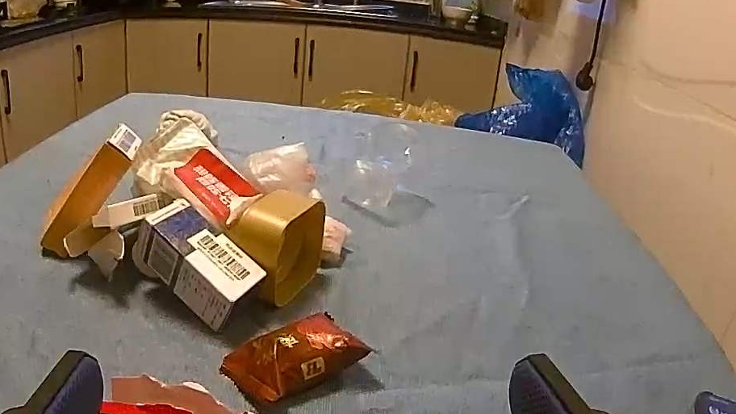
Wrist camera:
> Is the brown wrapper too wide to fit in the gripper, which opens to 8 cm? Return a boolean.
False
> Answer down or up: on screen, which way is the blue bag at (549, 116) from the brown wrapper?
Up
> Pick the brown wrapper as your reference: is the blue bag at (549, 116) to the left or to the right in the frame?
Right
